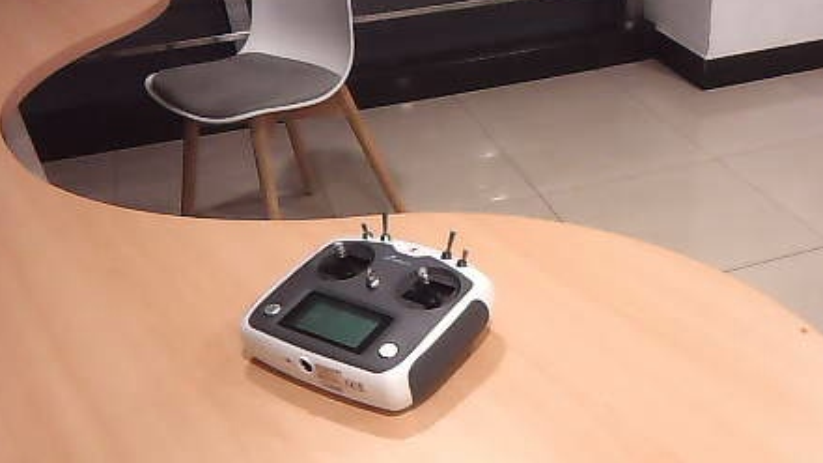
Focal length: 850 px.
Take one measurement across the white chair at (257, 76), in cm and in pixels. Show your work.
True size ≈ 49.7 cm
Edges: (150, 97), (353, 58)
Apparent size = √((353 - 150)² + (97 - 58)²) = 207 px
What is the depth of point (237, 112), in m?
1.968
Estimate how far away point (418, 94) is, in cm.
332.9
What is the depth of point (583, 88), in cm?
337.7
